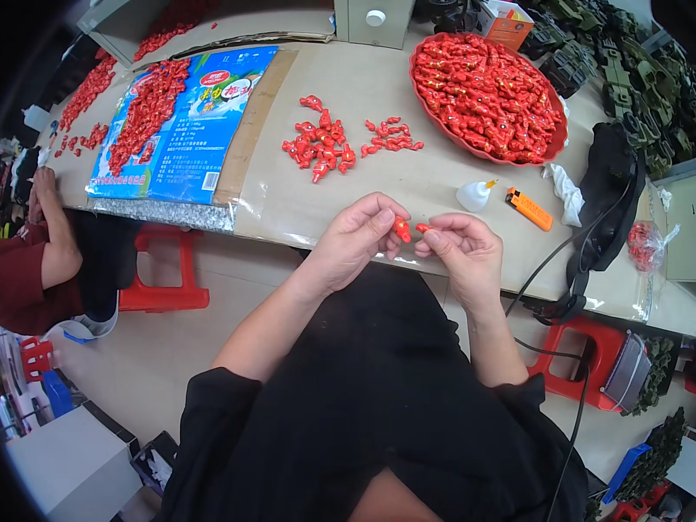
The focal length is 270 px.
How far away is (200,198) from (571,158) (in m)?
0.565

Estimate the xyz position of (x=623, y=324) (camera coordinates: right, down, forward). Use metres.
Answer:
(0.975, 0.205, 0.544)

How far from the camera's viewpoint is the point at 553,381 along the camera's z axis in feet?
2.514

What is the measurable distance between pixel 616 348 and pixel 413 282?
2.783 ft

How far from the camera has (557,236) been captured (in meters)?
0.299

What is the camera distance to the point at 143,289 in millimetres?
736

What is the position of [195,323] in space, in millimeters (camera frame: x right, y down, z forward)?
(-827, 309, 1235)

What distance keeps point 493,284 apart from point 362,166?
206 mm

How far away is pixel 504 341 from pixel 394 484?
21.8 centimetres

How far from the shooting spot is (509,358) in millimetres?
274

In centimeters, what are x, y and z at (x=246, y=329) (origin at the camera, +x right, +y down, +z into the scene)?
(-12.3, 8.0, 29.7)

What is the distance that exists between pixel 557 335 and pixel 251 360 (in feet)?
3.898

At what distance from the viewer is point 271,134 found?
326 millimetres

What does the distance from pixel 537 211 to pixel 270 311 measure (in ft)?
1.190

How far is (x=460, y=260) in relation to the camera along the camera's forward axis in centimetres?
24.3

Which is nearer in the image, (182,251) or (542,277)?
(542,277)

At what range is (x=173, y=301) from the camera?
3.032 feet

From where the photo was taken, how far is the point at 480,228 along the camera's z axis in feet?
0.772

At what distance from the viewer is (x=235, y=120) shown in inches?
12.95
